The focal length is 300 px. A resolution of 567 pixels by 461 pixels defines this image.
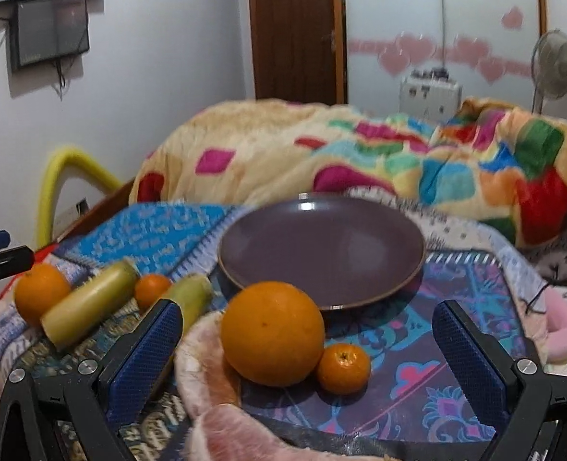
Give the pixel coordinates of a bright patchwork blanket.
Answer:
(364, 153)

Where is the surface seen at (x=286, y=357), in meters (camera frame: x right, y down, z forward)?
(0.001, 0.068, 0.148)

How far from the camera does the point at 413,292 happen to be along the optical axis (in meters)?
0.231

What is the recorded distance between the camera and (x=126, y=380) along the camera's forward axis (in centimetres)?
6.7

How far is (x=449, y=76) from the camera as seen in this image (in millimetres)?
1590

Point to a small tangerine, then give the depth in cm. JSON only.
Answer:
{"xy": [344, 367], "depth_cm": 15.5}

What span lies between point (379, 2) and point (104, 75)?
69.55 inches

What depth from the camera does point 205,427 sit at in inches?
4.68

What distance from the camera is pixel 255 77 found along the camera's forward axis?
2.641m

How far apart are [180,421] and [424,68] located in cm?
217.3

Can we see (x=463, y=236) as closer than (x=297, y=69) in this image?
Yes

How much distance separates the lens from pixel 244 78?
266.3 cm

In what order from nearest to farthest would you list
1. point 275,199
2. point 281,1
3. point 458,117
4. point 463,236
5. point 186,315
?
point 186,315 < point 463,236 < point 275,199 < point 458,117 < point 281,1

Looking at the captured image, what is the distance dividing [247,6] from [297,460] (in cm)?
311.5

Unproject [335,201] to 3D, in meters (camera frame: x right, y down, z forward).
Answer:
(0.063, -0.035, 0.357)

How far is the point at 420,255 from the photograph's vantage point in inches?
9.38

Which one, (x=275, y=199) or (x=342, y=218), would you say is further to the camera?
(x=275, y=199)

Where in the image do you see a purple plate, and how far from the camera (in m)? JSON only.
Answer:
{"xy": [321, 249], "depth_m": 0.293}

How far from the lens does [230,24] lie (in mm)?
2192

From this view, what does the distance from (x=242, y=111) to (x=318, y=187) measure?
18.83 inches
